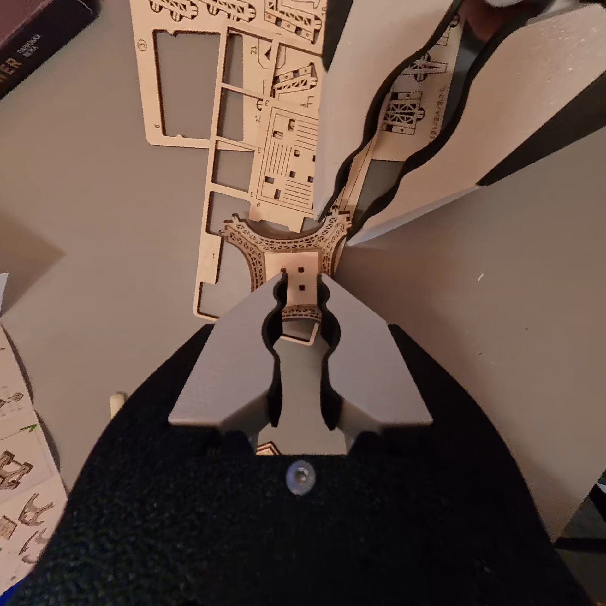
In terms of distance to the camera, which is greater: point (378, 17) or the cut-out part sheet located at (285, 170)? the cut-out part sheet located at (285, 170)
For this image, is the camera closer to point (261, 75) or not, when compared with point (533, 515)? no
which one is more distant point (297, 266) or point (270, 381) point (297, 266)
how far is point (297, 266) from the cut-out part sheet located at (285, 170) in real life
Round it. 6 cm
